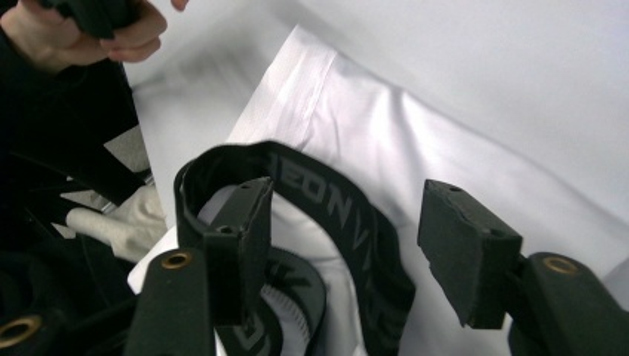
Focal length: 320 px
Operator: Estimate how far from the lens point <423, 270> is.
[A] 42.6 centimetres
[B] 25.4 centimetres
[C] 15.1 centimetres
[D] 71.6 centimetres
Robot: [C] 15.1 centimetres
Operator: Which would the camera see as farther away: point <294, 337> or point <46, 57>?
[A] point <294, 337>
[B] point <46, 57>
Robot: [B] point <46, 57>
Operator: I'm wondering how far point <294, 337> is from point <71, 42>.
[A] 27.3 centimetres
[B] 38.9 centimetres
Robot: [A] 27.3 centimetres
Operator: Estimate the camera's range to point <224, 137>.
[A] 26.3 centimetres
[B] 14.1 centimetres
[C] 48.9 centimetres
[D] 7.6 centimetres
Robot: [A] 26.3 centimetres
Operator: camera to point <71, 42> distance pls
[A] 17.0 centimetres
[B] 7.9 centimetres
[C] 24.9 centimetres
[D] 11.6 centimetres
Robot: [C] 24.9 centimetres
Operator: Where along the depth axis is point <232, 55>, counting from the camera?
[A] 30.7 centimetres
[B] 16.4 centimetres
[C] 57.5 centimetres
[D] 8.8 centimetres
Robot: [A] 30.7 centimetres
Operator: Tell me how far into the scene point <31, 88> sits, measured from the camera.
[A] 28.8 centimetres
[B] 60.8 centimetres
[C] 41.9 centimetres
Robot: [A] 28.8 centimetres
